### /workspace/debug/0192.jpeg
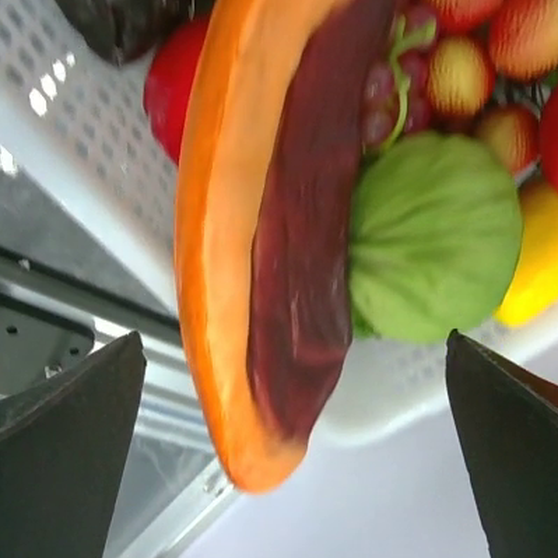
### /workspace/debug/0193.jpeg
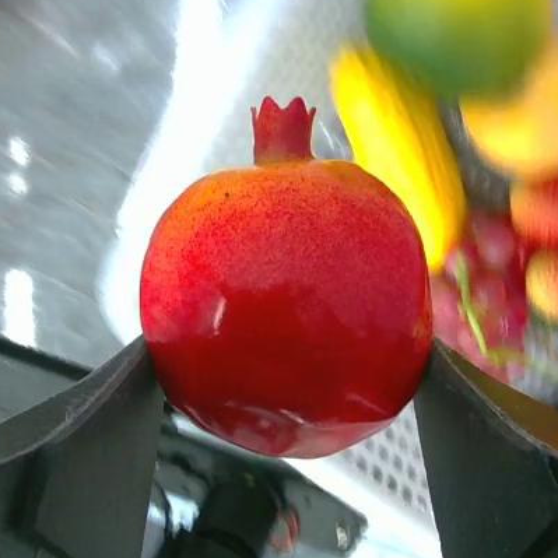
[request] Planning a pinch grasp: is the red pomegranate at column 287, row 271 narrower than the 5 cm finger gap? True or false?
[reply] false
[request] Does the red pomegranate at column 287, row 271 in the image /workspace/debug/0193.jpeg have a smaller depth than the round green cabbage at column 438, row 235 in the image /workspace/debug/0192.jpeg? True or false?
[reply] true
